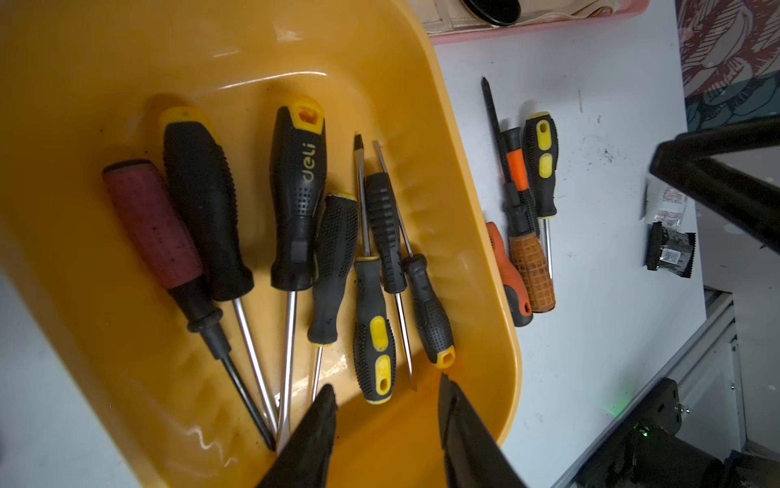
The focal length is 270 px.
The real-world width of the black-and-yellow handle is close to 2.2 cm.
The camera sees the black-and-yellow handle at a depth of 16.3 cm.
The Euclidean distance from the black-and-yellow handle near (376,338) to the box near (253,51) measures 15.7 cm.
